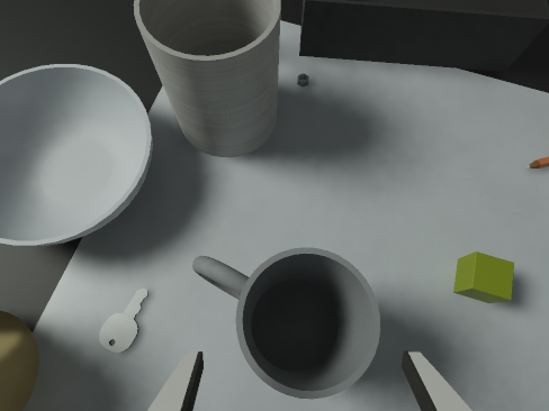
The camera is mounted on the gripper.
(1) Is the spot at (447, 261) less than 20 inches from the camera? True or false?
Solution: True
(2) Quick one: depth of the mug at (302, 319) (inches)? Number only.
Solution: 9.7
(3) What's the depth to the spot at (338, 155) (inches)? Number only.
Solution: 11.6
(4) From where the camera sits, does the nut at (303, 78) lie nearer than the key at (123, 325)? True or false?
Solution: False
(5) Calculate the distance from the mug at (302, 319) to the key at (123, 325). I need it in inches. Number only.
Solution: 4.7
